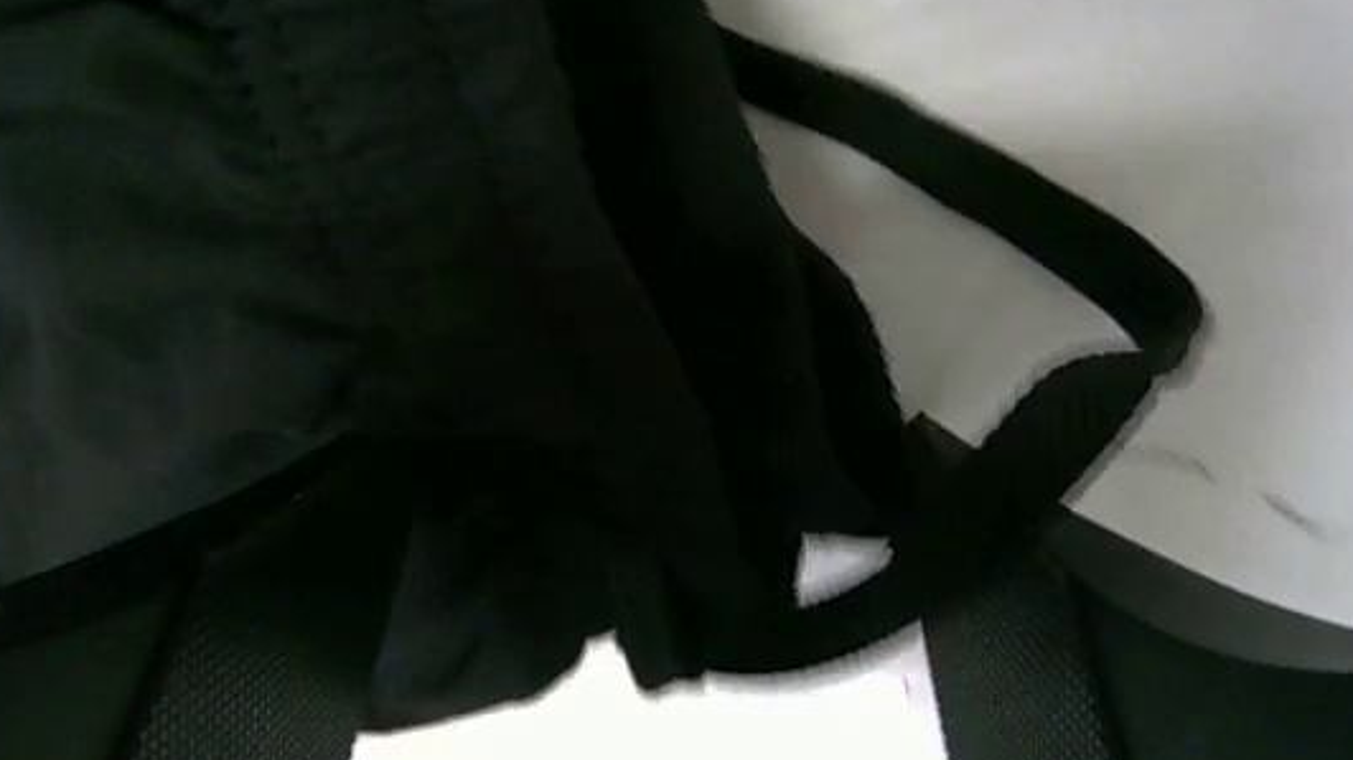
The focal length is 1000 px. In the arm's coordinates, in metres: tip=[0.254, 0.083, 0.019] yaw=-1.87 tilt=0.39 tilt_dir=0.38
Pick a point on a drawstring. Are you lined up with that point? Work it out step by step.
Drawstring: at (1003, 219)
Going straight down, the gripper lands at: (655, 433)
Gap right in the image ≈ 0.044 m
Gap up in the image ≈ 0.037 m
Image right, in the arm's axes = (cos(yaw), sin(yaw)) = (cos(-1.87), sin(-1.87)) = (-0.295, -0.956)
Image up, in the arm's axes = (-sin(yaw), cos(yaw)) = (0.956, -0.295)
Move = gap right × image right + gap up × image up = 0.044 × (-0.295, -0.956) + 0.037 × (0.956, -0.295) = (0.022, -0.053) m
Target = tip + move = (0.254, 0.083) + (0.022, -0.053) = (0.276, 0.030) m
Distance to move = √(0.022² + (-0.053)²) = 0.057 m
Lined up (within 0.02 m)? 0.057 ≥ 0.02, so no
